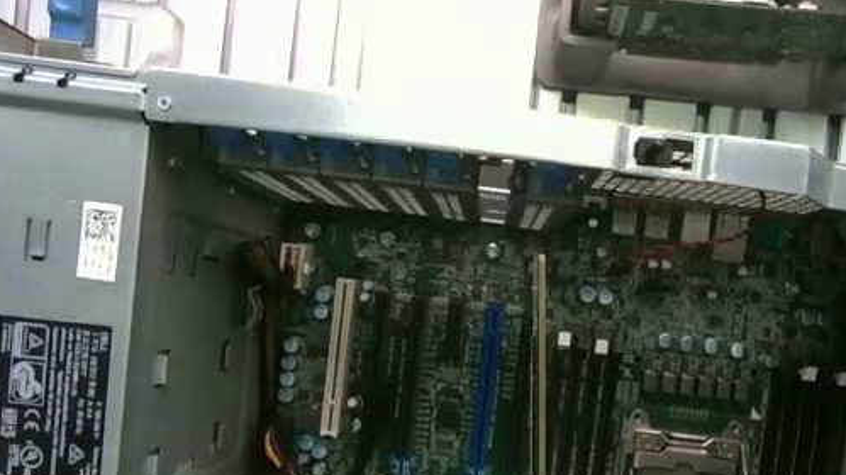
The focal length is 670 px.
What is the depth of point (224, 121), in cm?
21.9
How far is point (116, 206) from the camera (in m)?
0.224
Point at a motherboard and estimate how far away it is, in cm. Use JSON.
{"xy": [478, 374], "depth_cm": 36.9}
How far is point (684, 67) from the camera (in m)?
0.382
